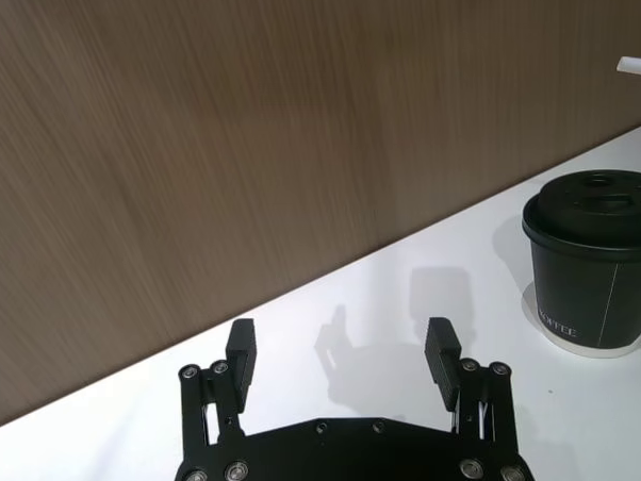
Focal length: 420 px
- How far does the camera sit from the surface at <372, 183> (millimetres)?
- 426 millimeters
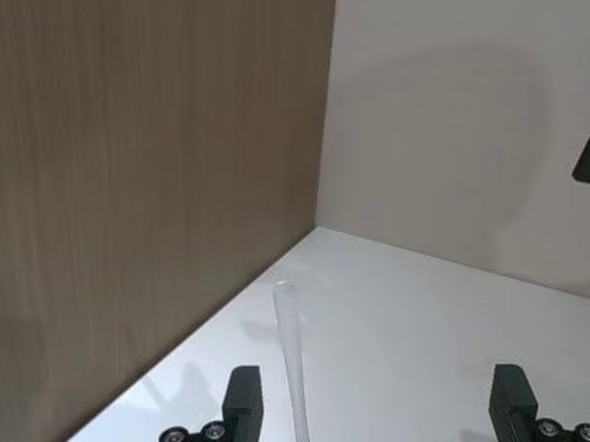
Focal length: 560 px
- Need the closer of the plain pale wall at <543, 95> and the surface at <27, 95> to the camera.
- The surface at <27, 95>
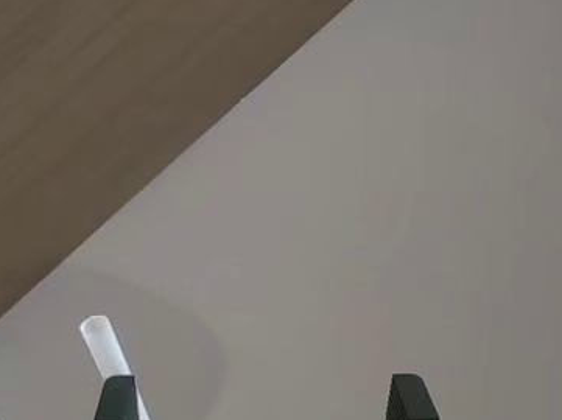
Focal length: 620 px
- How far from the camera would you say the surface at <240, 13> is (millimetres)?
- 643 millimeters
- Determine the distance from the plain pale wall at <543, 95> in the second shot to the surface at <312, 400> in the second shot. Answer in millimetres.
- 412 millimeters
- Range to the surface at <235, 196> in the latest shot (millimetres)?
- 783 millimeters
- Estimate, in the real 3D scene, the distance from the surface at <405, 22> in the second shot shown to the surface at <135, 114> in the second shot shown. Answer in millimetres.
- 358 millimeters
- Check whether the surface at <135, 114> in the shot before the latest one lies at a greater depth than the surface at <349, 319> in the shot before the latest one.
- No
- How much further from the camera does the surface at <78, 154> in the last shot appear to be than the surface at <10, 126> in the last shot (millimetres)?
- 115 millimeters
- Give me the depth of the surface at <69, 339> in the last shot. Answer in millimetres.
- 756 millimeters
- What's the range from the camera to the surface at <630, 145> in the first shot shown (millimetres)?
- 549 millimeters
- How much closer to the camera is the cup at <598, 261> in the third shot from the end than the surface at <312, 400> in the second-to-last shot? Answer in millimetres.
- 230 millimeters
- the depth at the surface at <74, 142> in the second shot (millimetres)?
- 361 millimeters
